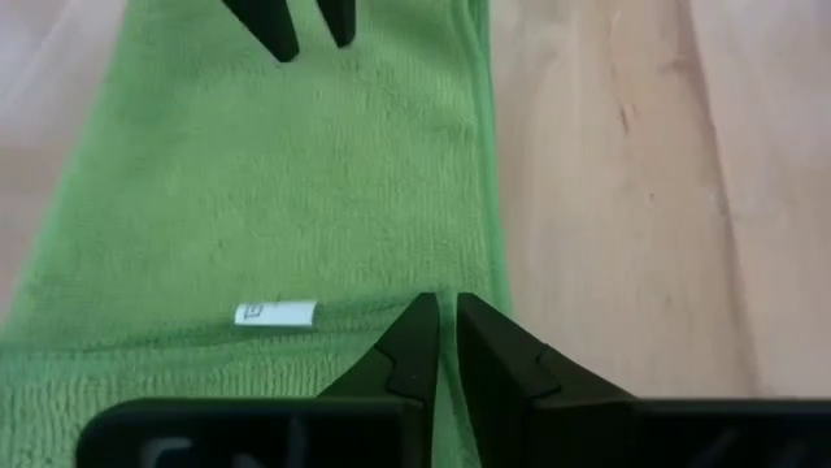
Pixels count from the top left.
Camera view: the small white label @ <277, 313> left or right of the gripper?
Left.
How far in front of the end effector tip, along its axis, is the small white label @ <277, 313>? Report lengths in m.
0.012 m.
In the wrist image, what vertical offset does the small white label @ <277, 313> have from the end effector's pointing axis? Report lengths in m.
Down by 0.009 m.
